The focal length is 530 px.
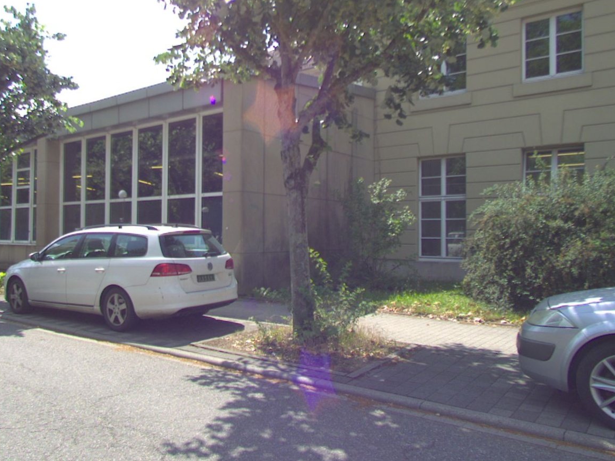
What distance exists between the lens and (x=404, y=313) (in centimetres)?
907

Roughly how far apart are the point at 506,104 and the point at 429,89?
332 inches

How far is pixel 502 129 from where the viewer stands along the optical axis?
13.9 meters

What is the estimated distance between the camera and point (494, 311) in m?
8.71

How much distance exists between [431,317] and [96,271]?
5.23 m

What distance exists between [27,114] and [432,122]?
1056 cm

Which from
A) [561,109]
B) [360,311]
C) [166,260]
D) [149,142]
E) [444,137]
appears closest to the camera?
[166,260]

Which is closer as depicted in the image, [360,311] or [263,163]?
[360,311]

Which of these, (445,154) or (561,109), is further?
(445,154)

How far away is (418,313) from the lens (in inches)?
354

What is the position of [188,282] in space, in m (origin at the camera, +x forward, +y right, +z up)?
(6.98, -1.60, -0.68)

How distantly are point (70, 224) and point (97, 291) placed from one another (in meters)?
9.39

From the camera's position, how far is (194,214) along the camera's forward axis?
1199 centimetres

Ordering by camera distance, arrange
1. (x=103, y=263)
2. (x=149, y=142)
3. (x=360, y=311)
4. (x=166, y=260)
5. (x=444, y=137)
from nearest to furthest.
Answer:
(x=166, y=260), (x=103, y=263), (x=360, y=311), (x=444, y=137), (x=149, y=142)

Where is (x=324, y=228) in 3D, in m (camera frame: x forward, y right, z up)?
(13.36, 0.40, 0.06)

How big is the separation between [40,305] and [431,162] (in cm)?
1086

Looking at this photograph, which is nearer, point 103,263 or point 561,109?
point 103,263

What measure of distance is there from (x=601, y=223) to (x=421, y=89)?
12.3ft

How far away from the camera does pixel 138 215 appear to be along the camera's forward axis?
1325 centimetres

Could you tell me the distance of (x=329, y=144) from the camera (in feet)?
22.4

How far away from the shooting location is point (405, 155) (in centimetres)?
1527

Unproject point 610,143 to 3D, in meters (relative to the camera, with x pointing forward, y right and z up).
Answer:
(12.78, 6.61, 1.88)

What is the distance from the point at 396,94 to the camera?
639 cm
